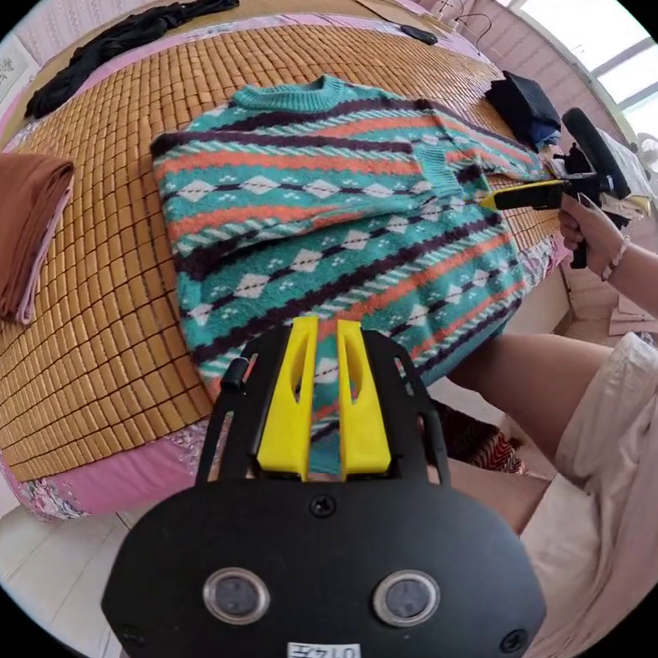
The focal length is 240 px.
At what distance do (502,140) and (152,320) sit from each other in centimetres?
89.9

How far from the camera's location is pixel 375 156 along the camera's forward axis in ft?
1.060

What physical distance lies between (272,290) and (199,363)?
0.405ft

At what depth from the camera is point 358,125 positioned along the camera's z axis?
326mm

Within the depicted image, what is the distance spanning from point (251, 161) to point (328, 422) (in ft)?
1.170

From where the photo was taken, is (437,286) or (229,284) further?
(437,286)

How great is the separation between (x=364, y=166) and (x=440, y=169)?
157 millimetres

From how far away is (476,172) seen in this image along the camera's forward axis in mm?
351

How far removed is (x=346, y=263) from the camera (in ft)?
1.000

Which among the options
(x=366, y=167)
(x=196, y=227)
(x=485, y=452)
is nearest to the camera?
(x=196, y=227)

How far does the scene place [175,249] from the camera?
9.38 inches

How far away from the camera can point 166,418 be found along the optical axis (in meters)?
0.262

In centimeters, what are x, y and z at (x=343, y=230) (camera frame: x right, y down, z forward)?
(2.0, -13.2, 30.4)

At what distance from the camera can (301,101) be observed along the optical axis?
0.273 m

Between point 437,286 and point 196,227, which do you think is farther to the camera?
point 437,286

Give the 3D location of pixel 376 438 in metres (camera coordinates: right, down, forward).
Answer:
(0.014, 0.034, 0.069)

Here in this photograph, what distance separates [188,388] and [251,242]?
0.199 meters

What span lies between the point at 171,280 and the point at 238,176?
0.160 meters

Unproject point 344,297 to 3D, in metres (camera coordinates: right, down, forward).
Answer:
(0.020, -0.040, 0.304)

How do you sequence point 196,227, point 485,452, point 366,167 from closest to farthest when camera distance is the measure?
point 196,227, point 366,167, point 485,452

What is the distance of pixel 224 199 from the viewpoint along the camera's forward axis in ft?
0.822

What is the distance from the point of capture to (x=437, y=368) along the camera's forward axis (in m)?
0.358

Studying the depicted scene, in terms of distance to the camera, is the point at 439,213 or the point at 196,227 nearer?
the point at 196,227
